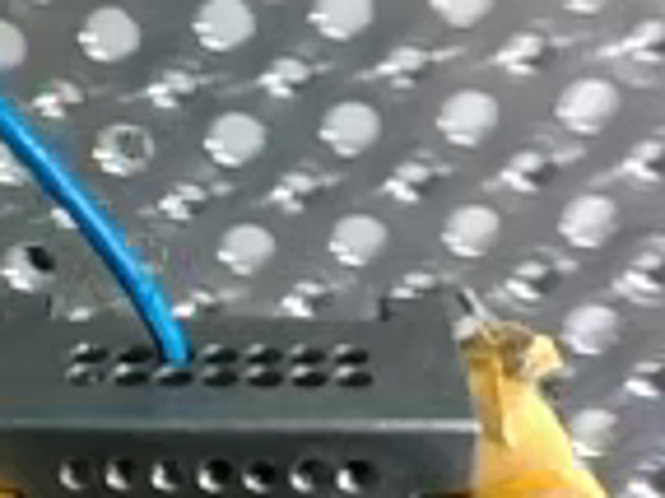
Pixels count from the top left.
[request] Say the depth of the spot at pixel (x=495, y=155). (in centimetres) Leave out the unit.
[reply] 24.5
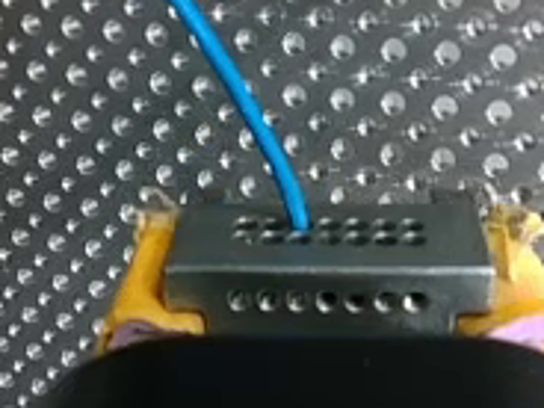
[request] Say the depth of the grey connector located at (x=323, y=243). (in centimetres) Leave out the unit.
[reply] 11.8
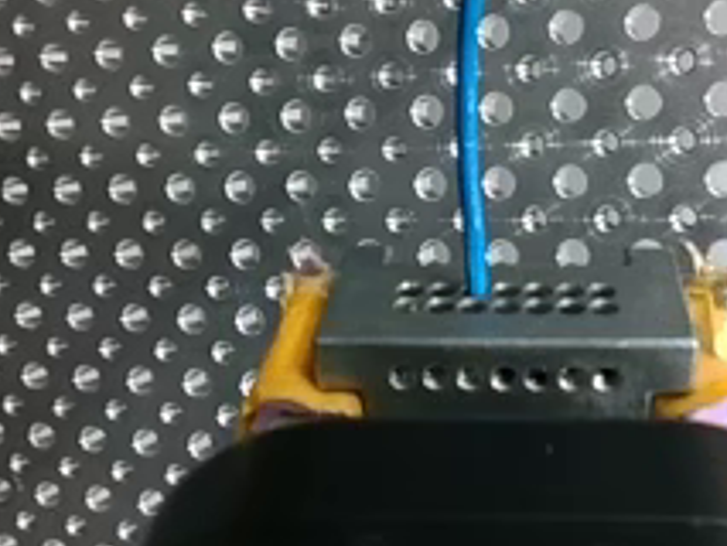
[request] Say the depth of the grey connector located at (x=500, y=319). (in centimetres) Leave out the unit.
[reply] 11.7
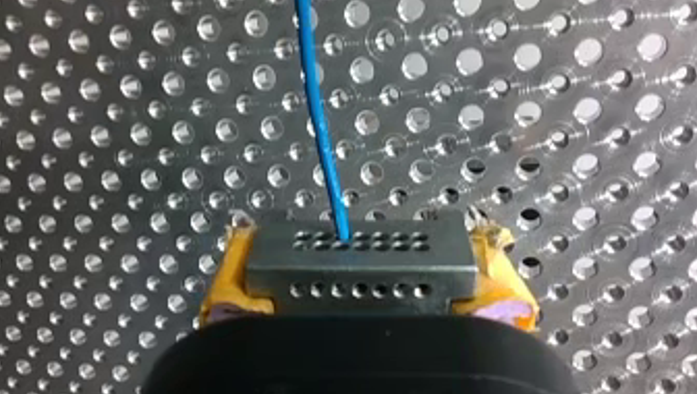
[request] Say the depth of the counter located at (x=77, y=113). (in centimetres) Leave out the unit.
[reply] 27.9
